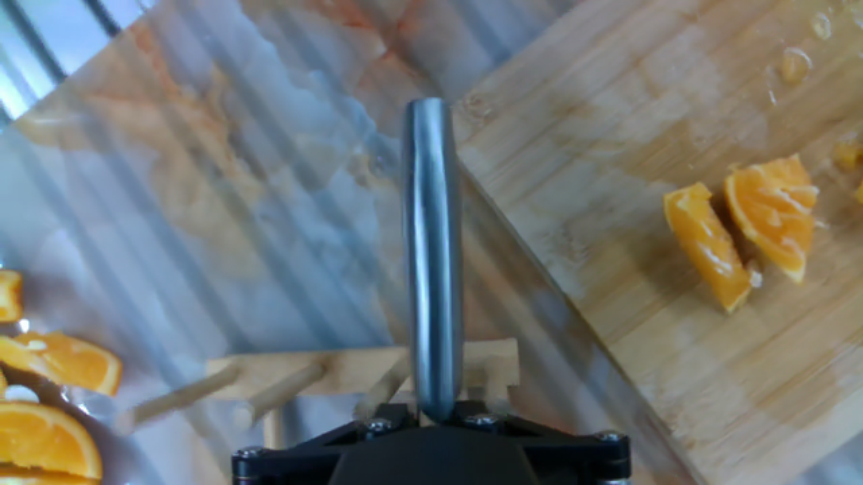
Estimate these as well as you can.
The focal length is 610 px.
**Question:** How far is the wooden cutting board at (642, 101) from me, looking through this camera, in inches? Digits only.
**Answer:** 11.3

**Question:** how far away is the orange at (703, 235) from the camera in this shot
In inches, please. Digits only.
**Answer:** 10.4

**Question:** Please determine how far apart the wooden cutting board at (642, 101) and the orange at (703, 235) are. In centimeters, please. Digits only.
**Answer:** 7.0

